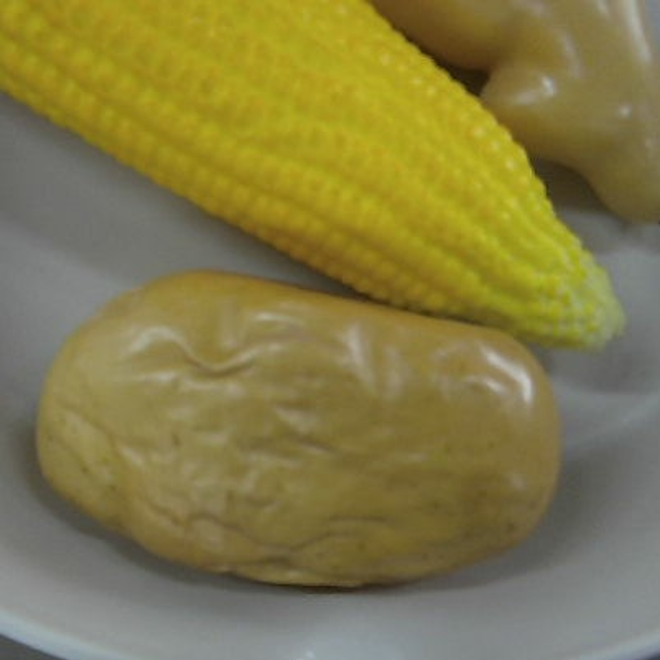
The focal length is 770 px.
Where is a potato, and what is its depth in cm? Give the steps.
Location: (269, 432)
Opposite edges: (46, 383), (551, 494)
Size in the image = √((551 - 46)² + (494 - 383)²) = 517 px
True size ≈ 9.2 cm
Depth = focal length × true size / size in the image = 770 × 9.2 / 517 = 13.7 cm
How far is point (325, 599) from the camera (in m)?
0.141
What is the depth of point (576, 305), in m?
0.161
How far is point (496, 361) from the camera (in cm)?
13.4
